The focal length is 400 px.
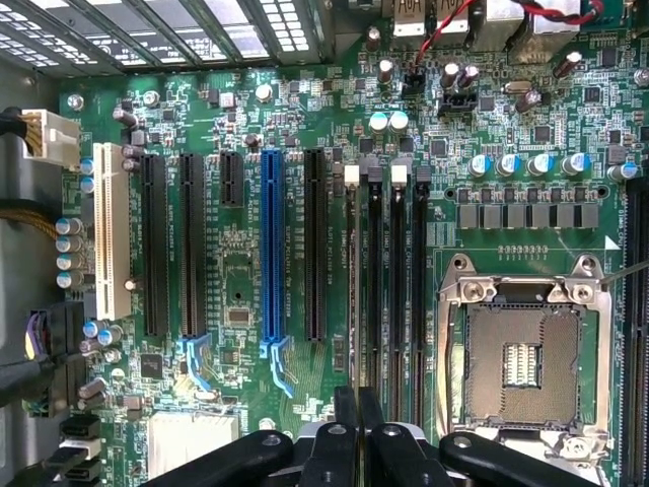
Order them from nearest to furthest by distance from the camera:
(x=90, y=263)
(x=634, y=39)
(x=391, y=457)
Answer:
(x=391, y=457)
(x=634, y=39)
(x=90, y=263)

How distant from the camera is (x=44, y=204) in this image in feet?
0.669

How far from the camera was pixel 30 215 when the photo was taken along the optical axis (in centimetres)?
19.4

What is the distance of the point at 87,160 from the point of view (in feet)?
0.655

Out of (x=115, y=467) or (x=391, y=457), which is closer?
(x=391, y=457)

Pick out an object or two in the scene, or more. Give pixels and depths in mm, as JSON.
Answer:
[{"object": "latch", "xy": [352, 176], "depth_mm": 173}]

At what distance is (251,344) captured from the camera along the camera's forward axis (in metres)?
0.201

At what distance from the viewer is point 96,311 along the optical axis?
0.206 metres

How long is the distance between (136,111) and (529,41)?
0.185m

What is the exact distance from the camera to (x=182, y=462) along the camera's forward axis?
0.646 ft

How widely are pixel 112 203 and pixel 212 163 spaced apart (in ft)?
0.170

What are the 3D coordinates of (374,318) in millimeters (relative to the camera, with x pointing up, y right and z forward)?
(-33, 24, 191)

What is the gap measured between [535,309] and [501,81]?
0.106m

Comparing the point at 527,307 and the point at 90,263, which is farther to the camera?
the point at 90,263

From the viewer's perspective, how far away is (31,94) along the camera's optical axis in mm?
200

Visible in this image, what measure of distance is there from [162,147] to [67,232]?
0.065 m

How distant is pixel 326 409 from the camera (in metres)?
0.197

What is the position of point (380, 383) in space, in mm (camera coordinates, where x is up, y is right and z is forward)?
(-65, 27, 192)
